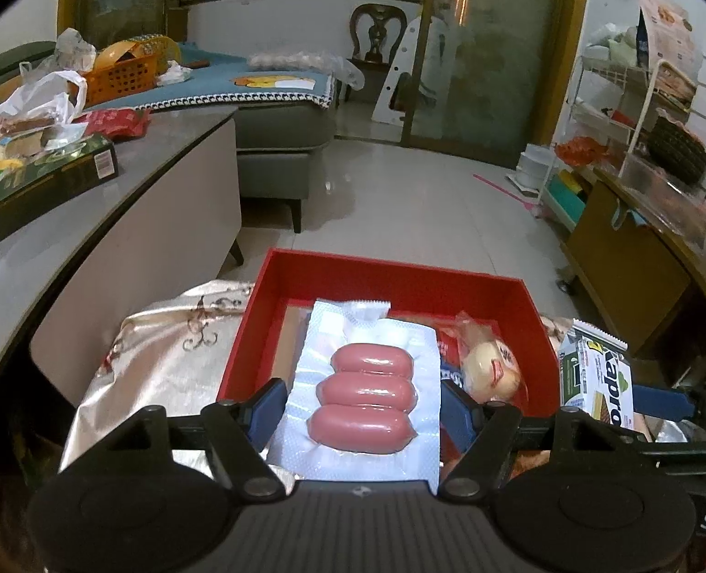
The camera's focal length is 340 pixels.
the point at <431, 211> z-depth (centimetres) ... 119.1
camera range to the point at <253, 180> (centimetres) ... 82.7
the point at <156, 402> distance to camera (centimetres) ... 26.8
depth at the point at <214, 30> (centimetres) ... 223.4
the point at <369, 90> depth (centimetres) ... 245.8
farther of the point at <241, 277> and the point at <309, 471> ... point at <241, 277>
